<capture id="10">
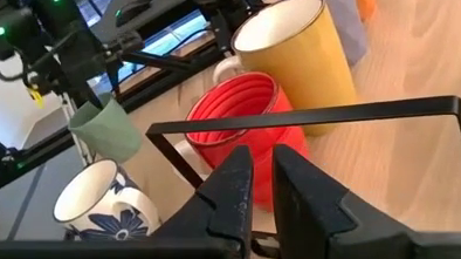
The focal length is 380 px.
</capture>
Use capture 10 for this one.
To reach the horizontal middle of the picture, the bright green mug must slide right.
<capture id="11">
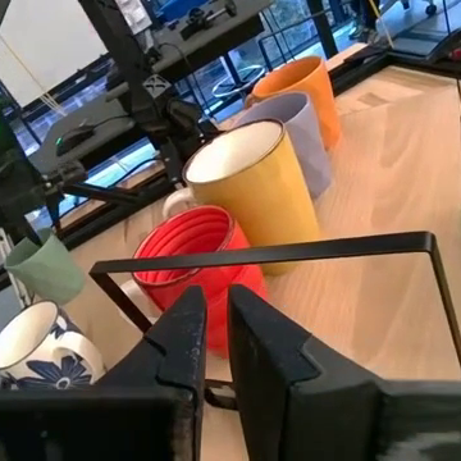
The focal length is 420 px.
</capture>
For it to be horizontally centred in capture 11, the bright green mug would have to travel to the right.
